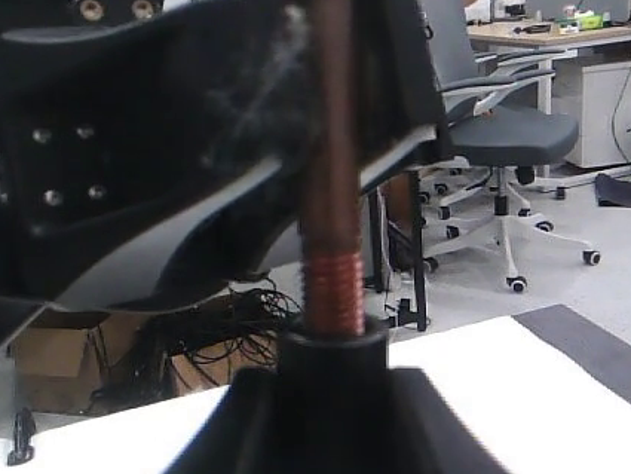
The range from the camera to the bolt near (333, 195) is 10.3 cm.
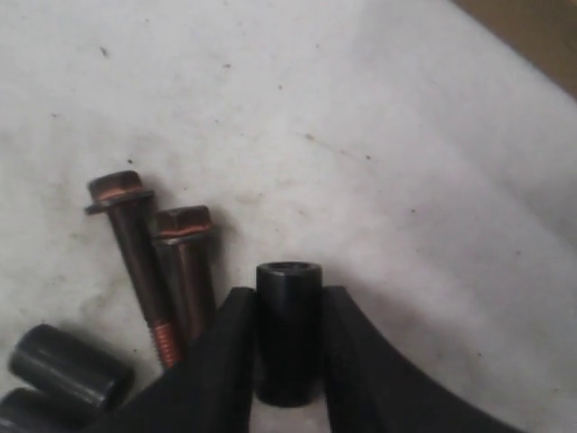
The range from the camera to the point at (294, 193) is 13.7 cm.
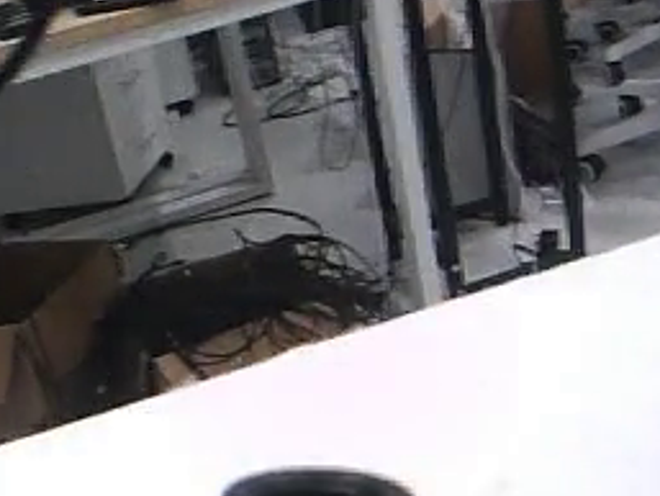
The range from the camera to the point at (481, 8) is 237.9 cm.
